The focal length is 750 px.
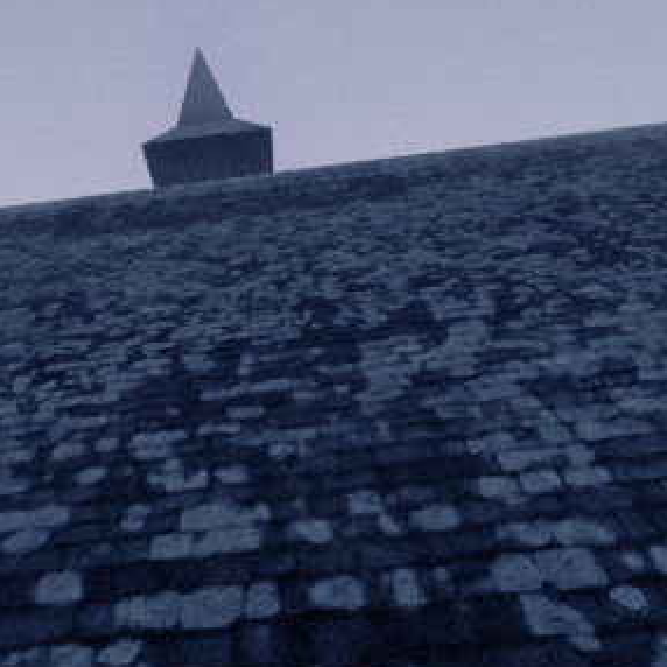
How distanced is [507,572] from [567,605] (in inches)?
15.1

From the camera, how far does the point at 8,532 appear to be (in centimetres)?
583

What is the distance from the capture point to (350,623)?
203 inches

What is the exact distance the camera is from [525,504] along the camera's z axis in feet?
19.5

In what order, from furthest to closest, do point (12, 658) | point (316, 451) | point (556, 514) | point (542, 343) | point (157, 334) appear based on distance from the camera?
point (157, 334) → point (542, 343) → point (316, 451) → point (556, 514) → point (12, 658)

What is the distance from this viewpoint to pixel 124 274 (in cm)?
986

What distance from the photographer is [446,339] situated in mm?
7847

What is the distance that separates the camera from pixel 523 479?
6.16 meters

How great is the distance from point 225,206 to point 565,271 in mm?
5341

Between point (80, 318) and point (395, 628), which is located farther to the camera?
point (80, 318)

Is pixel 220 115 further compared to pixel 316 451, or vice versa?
pixel 220 115

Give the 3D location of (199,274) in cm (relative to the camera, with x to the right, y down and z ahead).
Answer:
(-179, -80, 967)

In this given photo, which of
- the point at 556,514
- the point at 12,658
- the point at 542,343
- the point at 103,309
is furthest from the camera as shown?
the point at 103,309

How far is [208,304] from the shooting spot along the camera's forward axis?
8898mm

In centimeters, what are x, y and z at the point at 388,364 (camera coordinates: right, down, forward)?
(46, 24, 752)

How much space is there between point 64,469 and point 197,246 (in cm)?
474

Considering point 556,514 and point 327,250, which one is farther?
point 327,250

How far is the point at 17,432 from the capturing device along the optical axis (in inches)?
273

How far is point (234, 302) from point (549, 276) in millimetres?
3574

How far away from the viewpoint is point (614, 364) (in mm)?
7308

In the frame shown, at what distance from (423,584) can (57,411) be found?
12.3ft

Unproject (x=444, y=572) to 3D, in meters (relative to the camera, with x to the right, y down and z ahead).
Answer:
(0.66, 1.48, 5.48)

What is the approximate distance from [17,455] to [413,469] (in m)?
3.41
